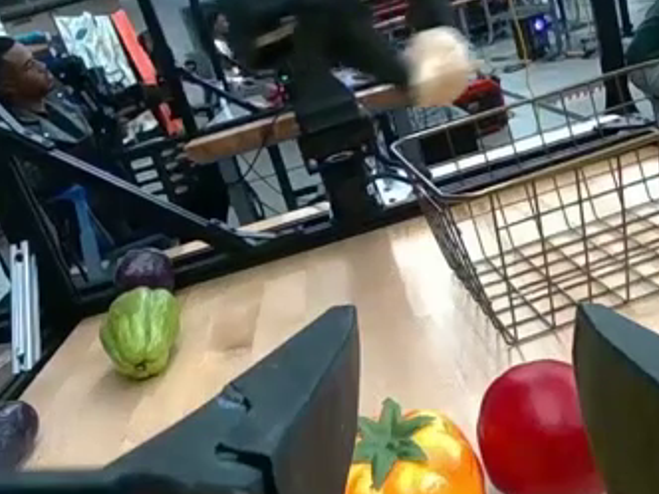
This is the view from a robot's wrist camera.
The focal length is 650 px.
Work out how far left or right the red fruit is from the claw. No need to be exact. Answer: 5 cm to the right.
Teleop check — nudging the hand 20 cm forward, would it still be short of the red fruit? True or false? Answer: False.
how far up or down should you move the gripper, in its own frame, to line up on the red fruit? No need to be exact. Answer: 13 cm down.
